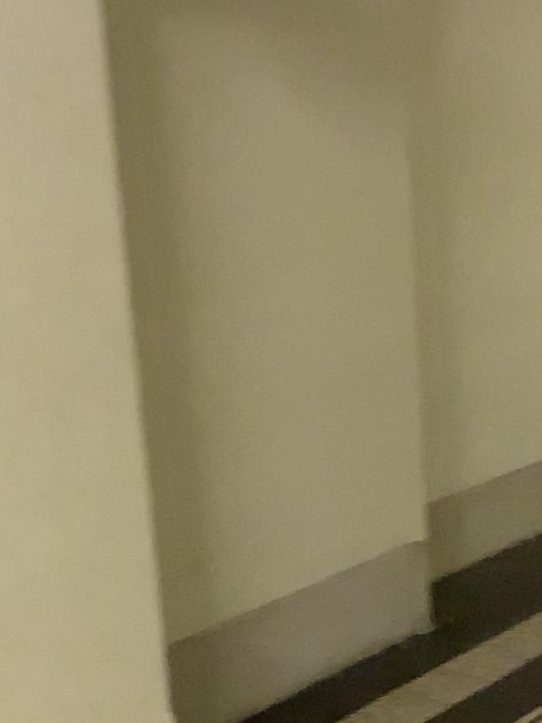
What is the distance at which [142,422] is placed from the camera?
331 cm

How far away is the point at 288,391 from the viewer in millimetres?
3712

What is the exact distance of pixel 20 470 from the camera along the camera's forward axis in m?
2.62

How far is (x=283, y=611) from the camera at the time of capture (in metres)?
3.72

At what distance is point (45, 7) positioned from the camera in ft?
8.59

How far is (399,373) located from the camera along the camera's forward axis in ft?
13.2

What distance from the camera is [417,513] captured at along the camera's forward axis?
168 inches

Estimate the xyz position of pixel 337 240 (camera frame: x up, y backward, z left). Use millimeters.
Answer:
(350, -3829, -193)

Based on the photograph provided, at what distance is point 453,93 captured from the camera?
15.4 feet

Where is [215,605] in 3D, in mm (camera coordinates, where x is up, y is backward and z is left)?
(-669, -3520, 150)

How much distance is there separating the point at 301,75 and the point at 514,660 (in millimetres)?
1813

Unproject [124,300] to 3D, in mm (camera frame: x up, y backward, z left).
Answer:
(137, -2954, 331)

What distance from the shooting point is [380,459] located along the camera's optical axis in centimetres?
401
